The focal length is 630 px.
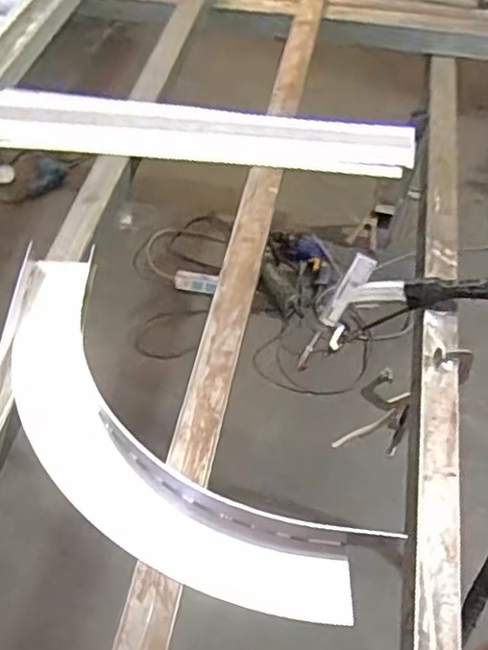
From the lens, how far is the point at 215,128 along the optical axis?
1.229 meters

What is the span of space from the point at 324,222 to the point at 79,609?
1.339 meters

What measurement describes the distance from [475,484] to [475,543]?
0.136 m

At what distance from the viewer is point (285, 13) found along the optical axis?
1.775m

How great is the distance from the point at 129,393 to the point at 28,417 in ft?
2.763

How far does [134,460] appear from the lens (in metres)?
0.746

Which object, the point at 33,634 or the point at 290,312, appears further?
the point at 290,312

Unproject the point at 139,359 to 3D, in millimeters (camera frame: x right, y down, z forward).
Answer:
(-279, 96, 1681)

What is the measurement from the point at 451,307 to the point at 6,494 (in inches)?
36.39

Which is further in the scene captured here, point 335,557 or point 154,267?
point 154,267

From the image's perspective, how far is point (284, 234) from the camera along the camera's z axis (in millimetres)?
2015

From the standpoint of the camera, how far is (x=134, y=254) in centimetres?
200.3

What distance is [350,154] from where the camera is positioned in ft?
4.065

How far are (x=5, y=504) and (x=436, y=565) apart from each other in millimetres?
854

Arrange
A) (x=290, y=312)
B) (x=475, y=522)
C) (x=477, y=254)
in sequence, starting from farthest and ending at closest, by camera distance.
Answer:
(x=477, y=254)
(x=290, y=312)
(x=475, y=522)

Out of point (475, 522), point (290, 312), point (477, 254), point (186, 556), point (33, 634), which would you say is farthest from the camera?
point (477, 254)

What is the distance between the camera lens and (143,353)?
5.563ft

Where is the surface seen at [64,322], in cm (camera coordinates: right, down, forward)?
(-25.1, -0.3, 87.8)

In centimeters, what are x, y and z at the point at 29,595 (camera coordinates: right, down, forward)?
(-44.2, 55.5, 118.2)

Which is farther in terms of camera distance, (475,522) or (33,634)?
(475,522)

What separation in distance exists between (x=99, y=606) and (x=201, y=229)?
1200mm

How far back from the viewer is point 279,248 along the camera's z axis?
1961 millimetres

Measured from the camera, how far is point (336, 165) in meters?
1.226
